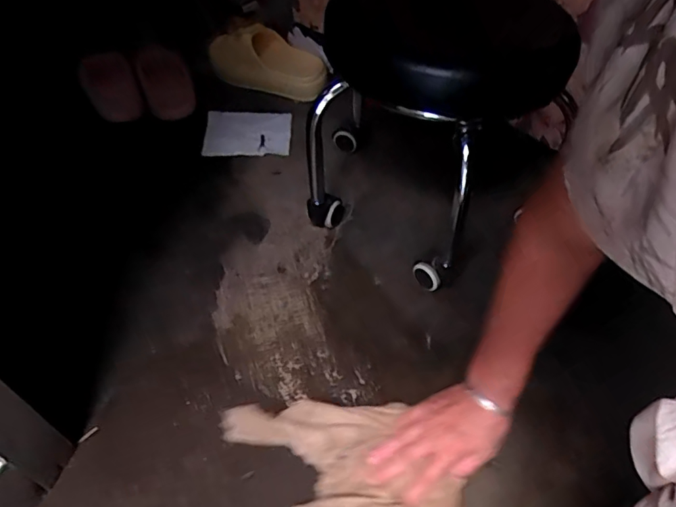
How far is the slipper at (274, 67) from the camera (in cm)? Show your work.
Edge pixels: (208, 45), (326, 74)
Actual size across the view ≈ 25.1 cm
Apparent size = sqrt((326 - 208)^2 + (74 - 45)^2) = 122 px
Focal length ≈ 490 px
Distance from the camera = focal length * actual size / apparent size = 490 * 25.1 / 122 = 100.8 cm
